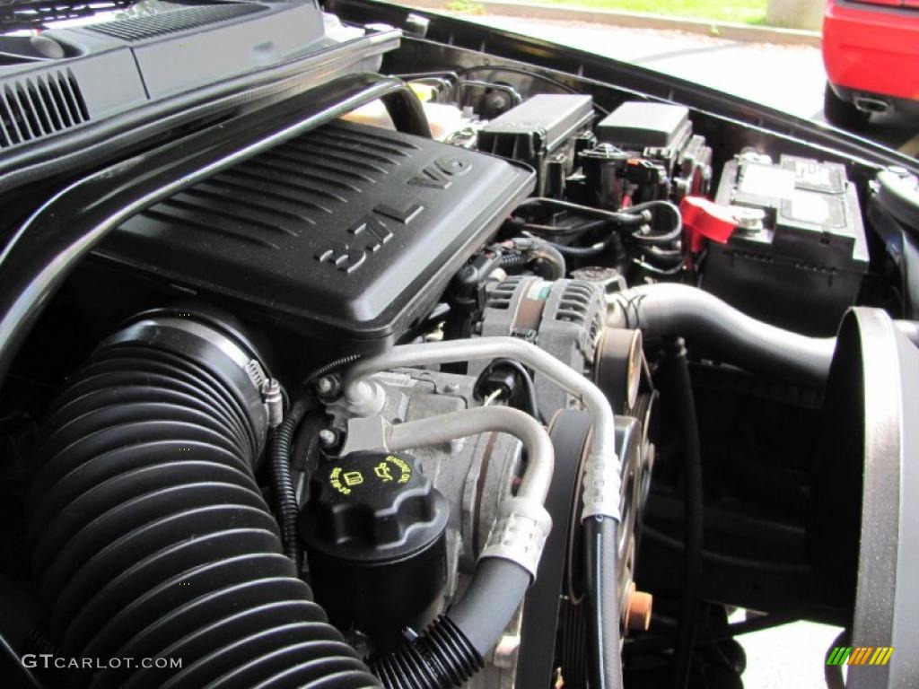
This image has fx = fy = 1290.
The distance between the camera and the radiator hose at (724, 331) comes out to 4.5 feet.
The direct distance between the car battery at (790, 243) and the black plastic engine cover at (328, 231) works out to 2.2 feet.
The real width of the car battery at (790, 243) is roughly 0.6 feet.
